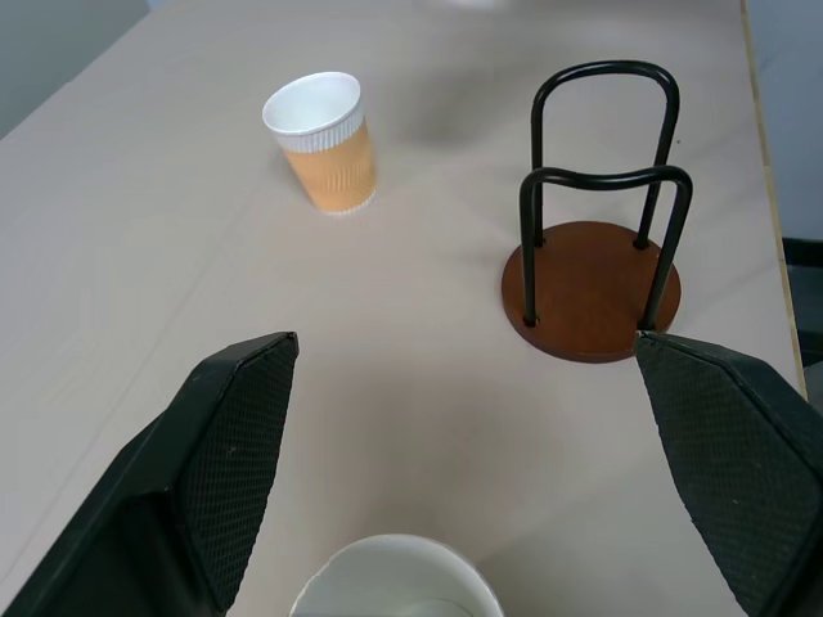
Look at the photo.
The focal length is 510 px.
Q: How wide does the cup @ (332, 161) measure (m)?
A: 0.060
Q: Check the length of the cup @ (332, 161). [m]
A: 0.103
